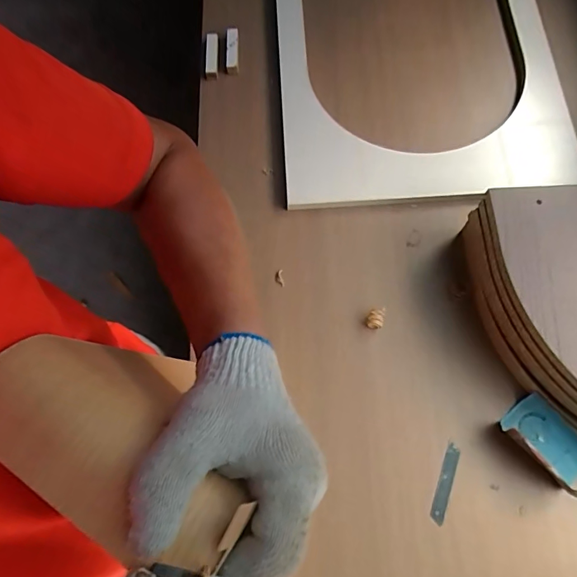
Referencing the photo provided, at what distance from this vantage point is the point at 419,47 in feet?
3.127

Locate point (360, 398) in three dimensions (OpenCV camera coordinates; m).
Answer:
(0.106, 0.161, 0.642)

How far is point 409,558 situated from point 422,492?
0.265 feet

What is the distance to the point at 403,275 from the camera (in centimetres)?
68.7

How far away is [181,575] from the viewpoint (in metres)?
0.203

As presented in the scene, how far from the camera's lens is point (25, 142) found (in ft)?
0.847

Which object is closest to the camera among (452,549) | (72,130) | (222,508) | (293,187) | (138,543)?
(138,543)

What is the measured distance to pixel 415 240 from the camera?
27.51 inches

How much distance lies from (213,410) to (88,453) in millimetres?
67

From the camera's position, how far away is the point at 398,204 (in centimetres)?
70.2

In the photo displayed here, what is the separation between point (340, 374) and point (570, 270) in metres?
0.332

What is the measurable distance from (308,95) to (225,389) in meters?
0.661

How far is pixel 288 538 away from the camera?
0.681 ft

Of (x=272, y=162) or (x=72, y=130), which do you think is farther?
(x=272, y=162)

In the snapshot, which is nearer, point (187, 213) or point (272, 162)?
point (187, 213)

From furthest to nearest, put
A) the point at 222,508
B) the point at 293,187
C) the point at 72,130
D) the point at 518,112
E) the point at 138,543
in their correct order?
the point at 293,187 → the point at 518,112 → the point at 72,130 → the point at 222,508 → the point at 138,543

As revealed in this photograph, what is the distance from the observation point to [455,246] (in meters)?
0.697

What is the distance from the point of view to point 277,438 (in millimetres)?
232

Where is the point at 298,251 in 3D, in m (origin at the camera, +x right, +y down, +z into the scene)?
(0.016, -0.057, 0.688)

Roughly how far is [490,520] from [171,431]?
52.6cm

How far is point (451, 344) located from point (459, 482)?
0.615 feet

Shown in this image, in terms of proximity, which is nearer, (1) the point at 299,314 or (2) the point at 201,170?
(2) the point at 201,170

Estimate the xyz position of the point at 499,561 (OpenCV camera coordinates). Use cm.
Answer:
(26.4, 34.2, 55.1)
